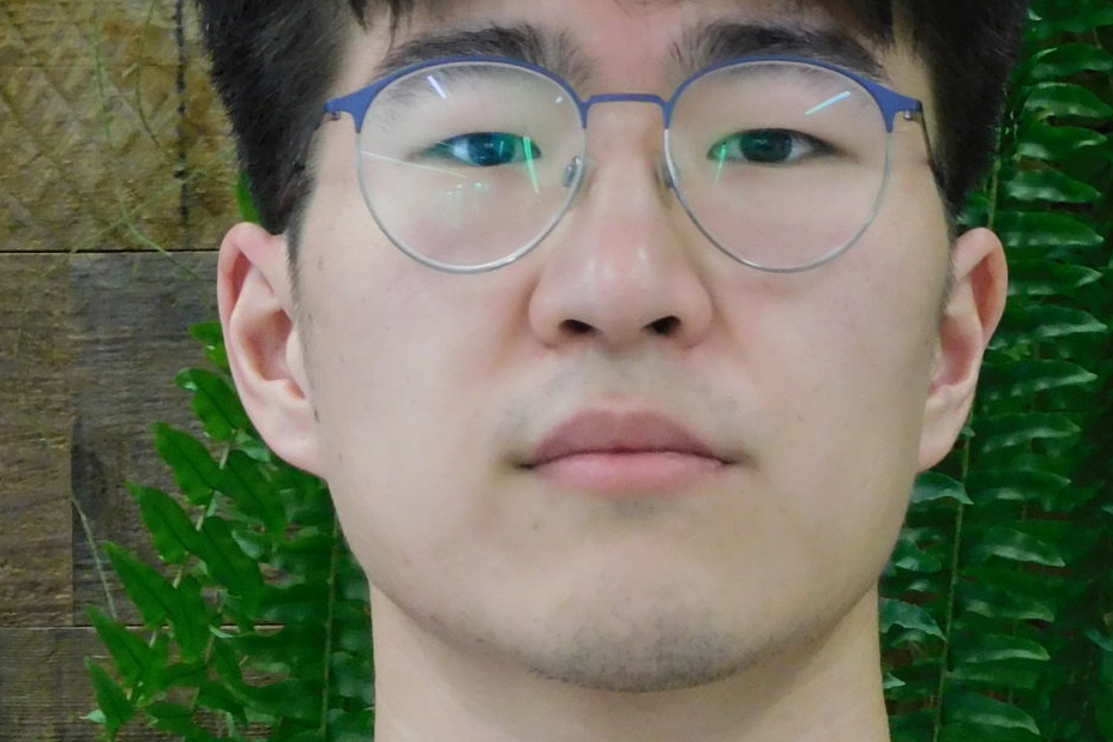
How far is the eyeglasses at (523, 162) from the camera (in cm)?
150.0
